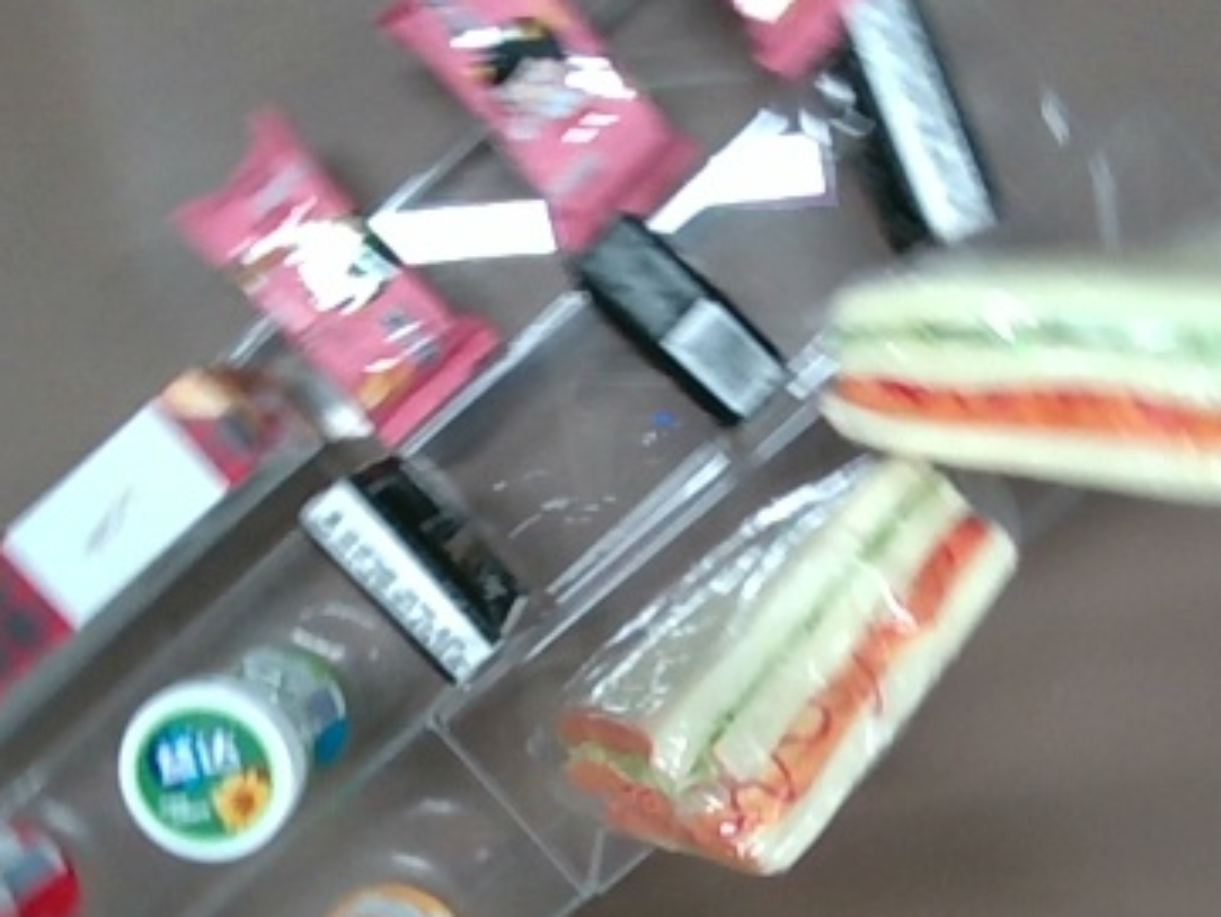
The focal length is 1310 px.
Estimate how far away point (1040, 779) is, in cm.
56.7
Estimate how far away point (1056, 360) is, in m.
0.33
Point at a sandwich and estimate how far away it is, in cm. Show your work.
Location: (1212, 367)
Endpoints: (1105, 485), (1121, 255)
Apparent size = √((1121 - 1105)² + (485 - 255)²) = 231 px
Actual size ≈ 5.9 cm
Depth = focal length · actual size / apparent size = 1310 · 5.9 / 231 = 33.5 cm
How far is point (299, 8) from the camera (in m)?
0.52
